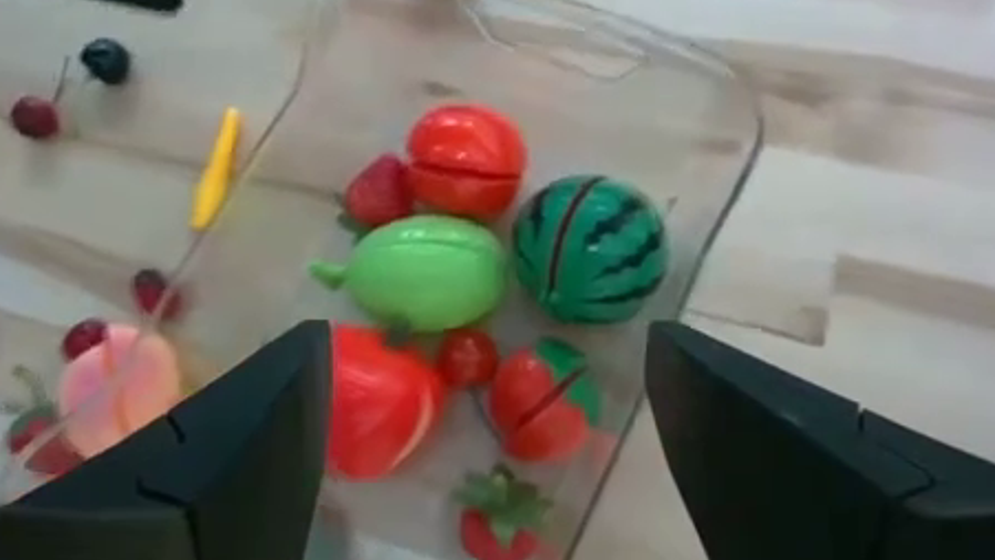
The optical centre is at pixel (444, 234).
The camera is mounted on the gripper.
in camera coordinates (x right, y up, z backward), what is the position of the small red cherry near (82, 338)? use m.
(-0.164, -0.051, -0.328)

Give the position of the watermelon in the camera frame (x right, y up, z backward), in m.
(0.056, -0.001, -0.273)

